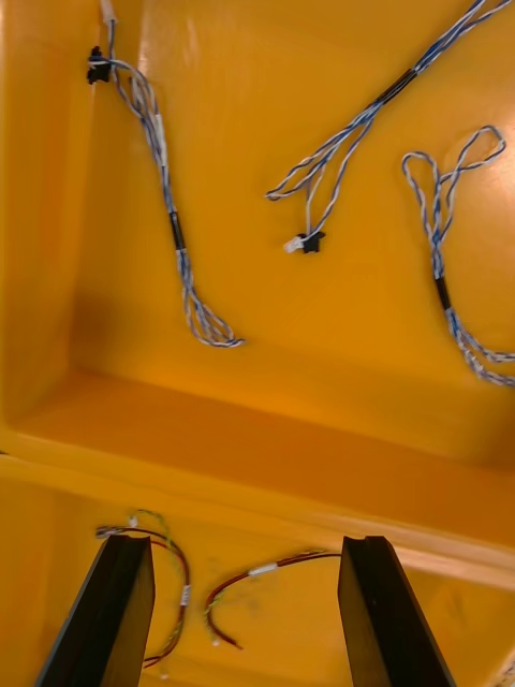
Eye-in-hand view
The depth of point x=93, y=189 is 219 mm.
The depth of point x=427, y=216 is 215 mm.
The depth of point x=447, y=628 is 305 mm.
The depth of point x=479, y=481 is 261 mm.
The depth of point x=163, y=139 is 202 mm.
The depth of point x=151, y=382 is 264 mm.
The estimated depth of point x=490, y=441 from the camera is 268 mm.
